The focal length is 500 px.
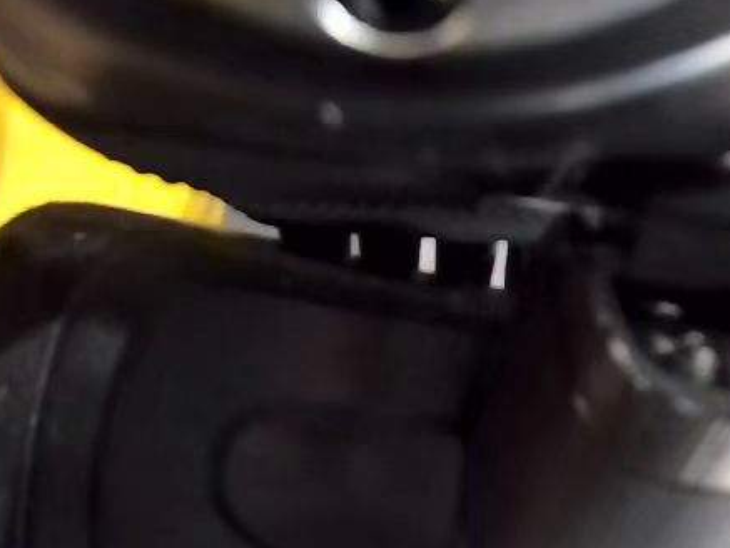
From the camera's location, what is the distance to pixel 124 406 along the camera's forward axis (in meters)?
0.13

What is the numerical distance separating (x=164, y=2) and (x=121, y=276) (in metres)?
0.09

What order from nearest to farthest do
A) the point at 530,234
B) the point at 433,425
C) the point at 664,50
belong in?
the point at 664,50 < the point at 530,234 < the point at 433,425

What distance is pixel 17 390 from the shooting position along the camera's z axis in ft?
0.42

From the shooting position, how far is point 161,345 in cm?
12.5

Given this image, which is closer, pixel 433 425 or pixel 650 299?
pixel 650 299

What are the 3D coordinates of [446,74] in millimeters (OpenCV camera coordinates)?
(8, -18, 49)

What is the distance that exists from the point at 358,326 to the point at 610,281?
63mm

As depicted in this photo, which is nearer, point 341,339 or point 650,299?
point 650,299

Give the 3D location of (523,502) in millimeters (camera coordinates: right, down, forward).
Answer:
(21, 30, 60)

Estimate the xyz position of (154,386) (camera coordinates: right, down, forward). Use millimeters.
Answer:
(-49, 27, 125)

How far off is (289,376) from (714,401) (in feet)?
0.29

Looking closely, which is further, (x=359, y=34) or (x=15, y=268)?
(x=15, y=268)

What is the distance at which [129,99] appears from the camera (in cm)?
5.8

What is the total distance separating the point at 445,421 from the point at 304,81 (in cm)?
7.5

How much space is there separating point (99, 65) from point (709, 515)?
0.08m

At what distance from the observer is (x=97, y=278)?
130 millimetres

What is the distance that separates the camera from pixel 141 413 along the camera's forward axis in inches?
4.92

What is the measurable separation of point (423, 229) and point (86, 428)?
100 mm

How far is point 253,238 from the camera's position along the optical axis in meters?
0.12

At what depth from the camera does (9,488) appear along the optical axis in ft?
0.42

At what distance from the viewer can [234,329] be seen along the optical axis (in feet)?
0.39

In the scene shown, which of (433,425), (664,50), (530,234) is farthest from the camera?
(433,425)
